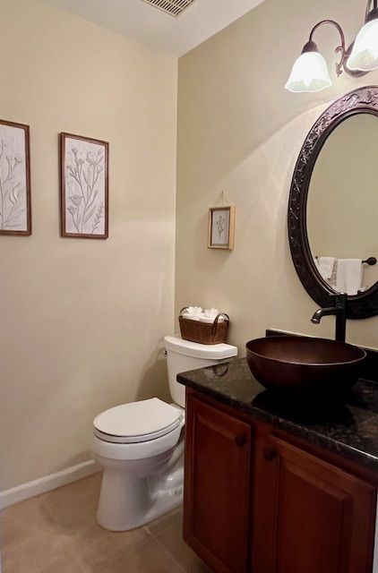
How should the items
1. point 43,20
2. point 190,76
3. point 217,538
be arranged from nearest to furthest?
point 217,538 < point 43,20 < point 190,76

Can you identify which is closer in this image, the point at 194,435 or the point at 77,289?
the point at 194,435

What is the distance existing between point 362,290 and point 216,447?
2.72 feet

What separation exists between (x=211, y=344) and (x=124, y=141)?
4.24 feet

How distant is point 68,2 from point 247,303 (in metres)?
1.77

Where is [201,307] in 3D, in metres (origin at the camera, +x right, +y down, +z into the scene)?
(0.07, 0.13, 2.30)

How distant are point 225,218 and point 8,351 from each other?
1348 millimetres

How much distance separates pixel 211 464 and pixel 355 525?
553mm

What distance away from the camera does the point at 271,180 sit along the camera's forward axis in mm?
1847

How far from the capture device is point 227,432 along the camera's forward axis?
51.3 inches

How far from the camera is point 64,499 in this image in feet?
6.60

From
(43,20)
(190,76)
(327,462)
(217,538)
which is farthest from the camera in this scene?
(190,76)

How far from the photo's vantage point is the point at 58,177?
1.98 meters

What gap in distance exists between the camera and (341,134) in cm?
153

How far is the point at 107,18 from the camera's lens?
6.51ft

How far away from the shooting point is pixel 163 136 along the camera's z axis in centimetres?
238

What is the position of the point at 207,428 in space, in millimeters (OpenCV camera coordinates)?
(68, 530, 1391)

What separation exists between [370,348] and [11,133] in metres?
1.89

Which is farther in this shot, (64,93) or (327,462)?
(64,93)

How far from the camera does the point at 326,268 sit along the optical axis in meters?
1.61

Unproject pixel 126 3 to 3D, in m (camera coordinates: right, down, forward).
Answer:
(-0.31, -1.41, 1.86)

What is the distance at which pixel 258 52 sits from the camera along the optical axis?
1.88 m

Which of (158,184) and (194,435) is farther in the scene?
(158,184)
